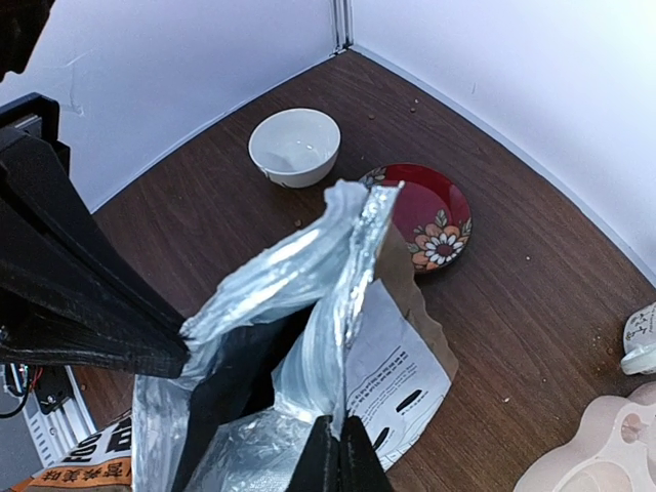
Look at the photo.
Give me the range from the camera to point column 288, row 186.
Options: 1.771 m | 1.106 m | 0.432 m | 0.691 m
0.432 m
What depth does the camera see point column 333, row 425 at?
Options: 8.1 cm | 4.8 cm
8.1 cm
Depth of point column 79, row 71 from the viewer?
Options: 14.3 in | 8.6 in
14.3 in
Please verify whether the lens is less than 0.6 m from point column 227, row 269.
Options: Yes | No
Yes
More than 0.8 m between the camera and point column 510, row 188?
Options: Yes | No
No
